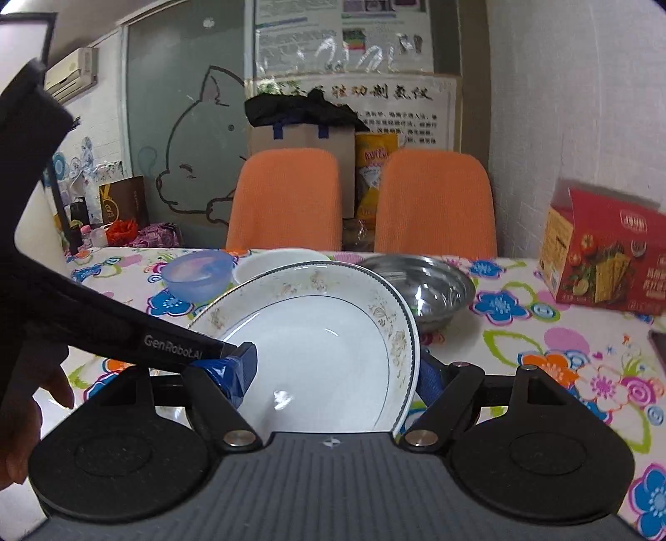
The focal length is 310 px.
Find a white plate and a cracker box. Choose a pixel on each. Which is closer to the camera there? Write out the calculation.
White plate: pixel (248, 267), depth ≈ 37.7 cm
Cracker box: pixel (581, 235), depth ≈ 30.1 cm
Depths: 30.1 < 37.7
Closer to the camera: cracker box
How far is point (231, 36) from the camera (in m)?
1.121
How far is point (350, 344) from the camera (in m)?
0.152
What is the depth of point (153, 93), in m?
1.295
